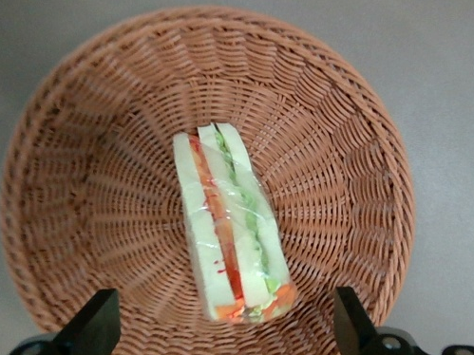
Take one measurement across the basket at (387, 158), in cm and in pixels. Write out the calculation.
Physical span ≈ 28.9 cm
Opposite edges: (0, 200), (413, 200)
Span in pixels = 413 − 0 = 413 px
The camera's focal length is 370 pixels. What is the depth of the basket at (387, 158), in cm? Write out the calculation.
Depth = focal length × physical span / span in pixels = 370 × 28.9 / 413 = 25.9 cm
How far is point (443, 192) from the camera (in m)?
0.31
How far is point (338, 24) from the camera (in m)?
0.29
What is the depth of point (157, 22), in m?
0.24
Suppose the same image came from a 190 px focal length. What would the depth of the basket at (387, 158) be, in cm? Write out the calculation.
Depth = focal length × physical span / span in pixels = 190 × 28.9 / 413 = 13.3 cm
